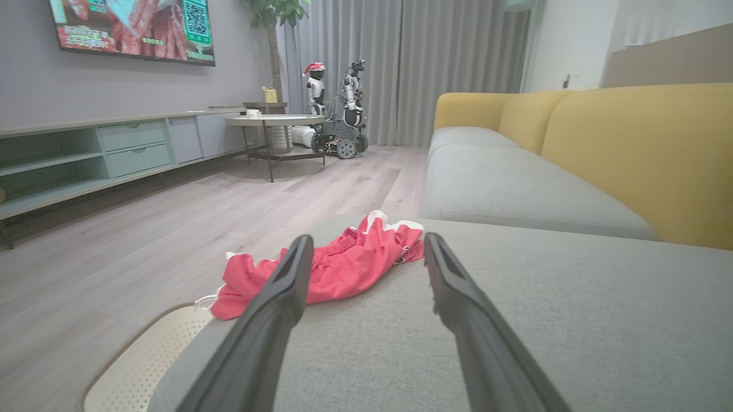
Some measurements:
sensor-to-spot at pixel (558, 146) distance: 4.5 feet.
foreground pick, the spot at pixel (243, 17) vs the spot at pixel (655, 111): The spot at pixel (655, 111).
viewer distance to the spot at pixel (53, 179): 4.7 feet.
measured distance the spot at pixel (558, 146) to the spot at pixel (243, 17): 10.4 feet.
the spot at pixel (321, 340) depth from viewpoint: 1.0 feet.
